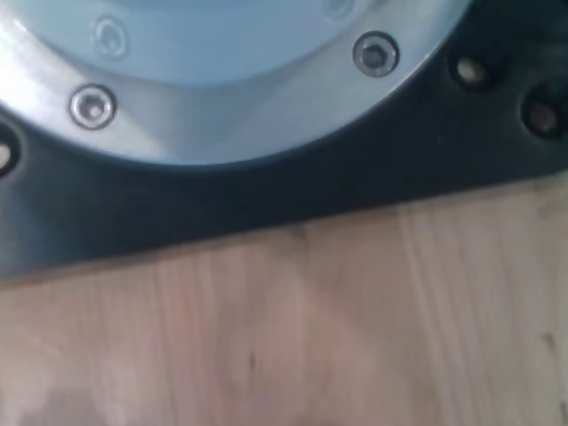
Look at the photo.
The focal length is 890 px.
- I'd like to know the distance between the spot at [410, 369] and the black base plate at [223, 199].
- 2.0 in.
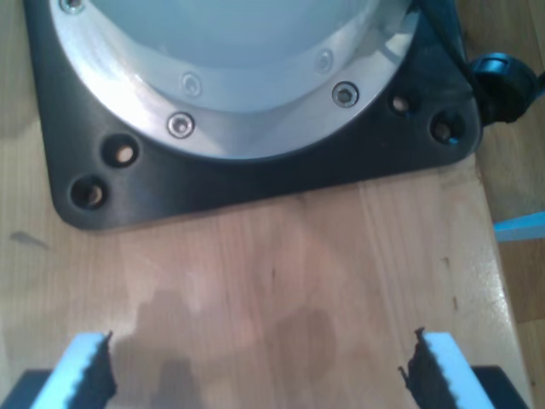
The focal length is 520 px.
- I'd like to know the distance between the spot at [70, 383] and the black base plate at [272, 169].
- 3.4 in.
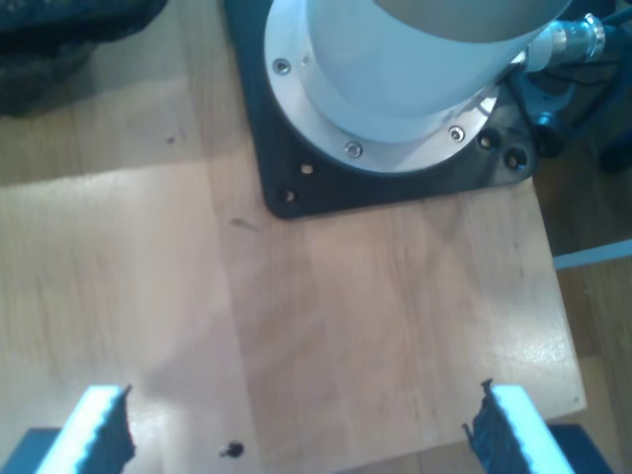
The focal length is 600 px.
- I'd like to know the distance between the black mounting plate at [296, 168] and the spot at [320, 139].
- 0.9 in.
